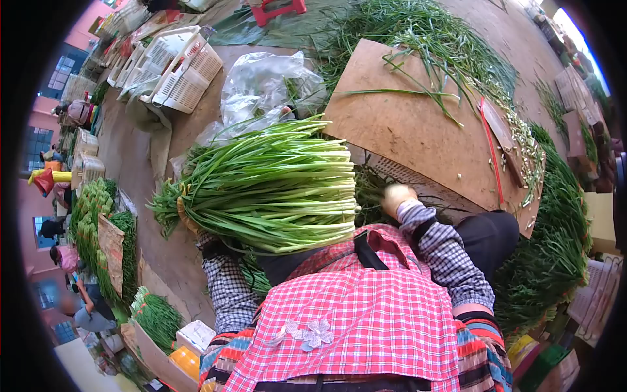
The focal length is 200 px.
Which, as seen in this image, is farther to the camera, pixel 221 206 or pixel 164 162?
pixel 164 162

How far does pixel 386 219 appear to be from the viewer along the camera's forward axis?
0.654 m

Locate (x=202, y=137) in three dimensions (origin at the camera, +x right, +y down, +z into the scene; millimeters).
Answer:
(-606, -331, 830)

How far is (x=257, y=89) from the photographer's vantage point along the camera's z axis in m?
0.893

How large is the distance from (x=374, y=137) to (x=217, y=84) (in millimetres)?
1072

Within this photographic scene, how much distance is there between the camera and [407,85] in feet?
1.393

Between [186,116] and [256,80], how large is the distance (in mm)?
521

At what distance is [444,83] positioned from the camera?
41.2cm

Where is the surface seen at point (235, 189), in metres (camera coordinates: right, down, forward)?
(-0.153, -0.025, 0.324)

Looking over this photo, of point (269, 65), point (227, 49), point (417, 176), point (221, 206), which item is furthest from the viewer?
point (227, 49)

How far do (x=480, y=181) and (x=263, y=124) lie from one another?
0.825 meters

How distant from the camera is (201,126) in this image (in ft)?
3.140

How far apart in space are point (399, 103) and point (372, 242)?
342 mm

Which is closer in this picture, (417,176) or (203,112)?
(417,176)

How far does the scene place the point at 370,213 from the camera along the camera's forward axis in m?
0.685

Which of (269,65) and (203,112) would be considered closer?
(269,65)

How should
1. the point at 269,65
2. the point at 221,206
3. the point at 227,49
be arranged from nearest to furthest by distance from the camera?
the point at 221,206 < the point at 269,65 < the point at 227,49

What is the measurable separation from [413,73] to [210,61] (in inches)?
42.96

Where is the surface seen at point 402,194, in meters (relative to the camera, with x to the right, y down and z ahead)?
(0.180, -0.021, 0.431)

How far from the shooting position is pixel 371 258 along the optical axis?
1.023ft

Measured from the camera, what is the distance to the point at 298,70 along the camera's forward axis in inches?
29.51

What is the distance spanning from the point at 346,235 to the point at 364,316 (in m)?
0.142

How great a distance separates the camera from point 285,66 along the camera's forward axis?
30.14 inches
